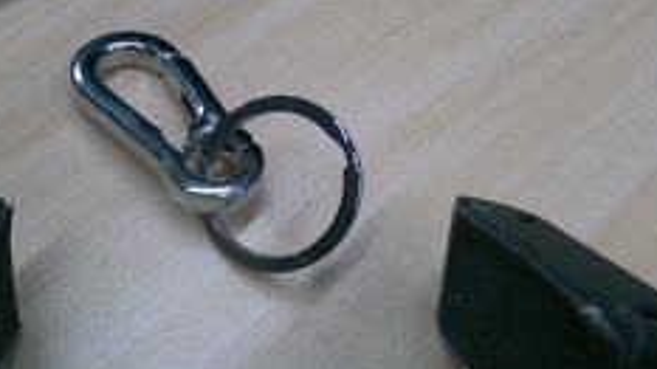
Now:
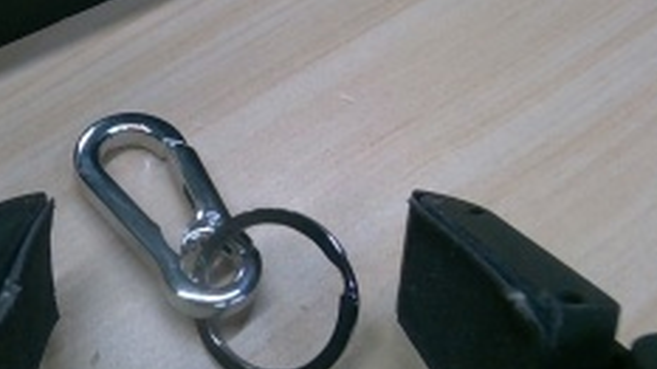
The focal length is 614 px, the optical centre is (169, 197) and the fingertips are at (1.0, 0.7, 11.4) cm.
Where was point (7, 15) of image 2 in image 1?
out of view
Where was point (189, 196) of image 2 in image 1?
[188, 105]
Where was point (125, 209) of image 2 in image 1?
[126, 117]
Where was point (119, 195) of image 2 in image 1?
[119, 105]
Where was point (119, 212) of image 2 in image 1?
[120, 120]
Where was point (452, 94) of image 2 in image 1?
[439, 1]
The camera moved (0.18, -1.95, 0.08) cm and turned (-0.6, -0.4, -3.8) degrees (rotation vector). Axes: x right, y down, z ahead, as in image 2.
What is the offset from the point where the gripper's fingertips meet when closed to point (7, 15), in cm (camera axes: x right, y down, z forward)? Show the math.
Match in image 1: out of view, so can't triangulate
Estimated depth: about 13.7 cm
Right of the camera = (x - centre x) * depth / focal length = (7 - 169) * 13.7 / 614 = -3.6 cm
Down from the camera = (y - centre y) * depth / focal length = (15 - 197) * 13.7 / 614 = -4.1 cm
Offset = (right, down, depth) - fingertips = (-3.6, -4.1, 13.7) - (1.0, 0.7, 11.4) = (-4.6, -4.8, 2.3) cm
Between the fingers? no
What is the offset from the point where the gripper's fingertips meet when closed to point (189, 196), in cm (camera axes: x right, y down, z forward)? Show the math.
Match in image 1: (188, 105)
Lens distortion: small
Corrected for the turn = (188, 105) rotated by (0.6, 0.4, 3.8) degrees = (199, 100)
Shift in y = 100 - 196 = -96 px
Pixels from centre = 100 - 197 = -97 px
Depth = (focal length * move down - pixels from centre * move ahead) / shift = (614 * (-1.95) - (-97) * 0.08) / (-96) = (-1197.3 - (-7.76)) / (-96) = -1189.54 / (-96) = 12.4 cm
Right of the camera = (x - centre x) * depth / focal length = (189 - 169) * 12.4 / 614 = 0.4 cm
Down from the camera = (y - centre y) * depth / focal length = (196 - 197) * 12.4 / 614 = 0.0 cm
Offset = (right, down, depth) - fingertips = (0.4, 0.0, 12.4) - (1.0, 0.7, 11.4) = (-0.6, -0.7, 1.0) cm
Between the fingers? maybe
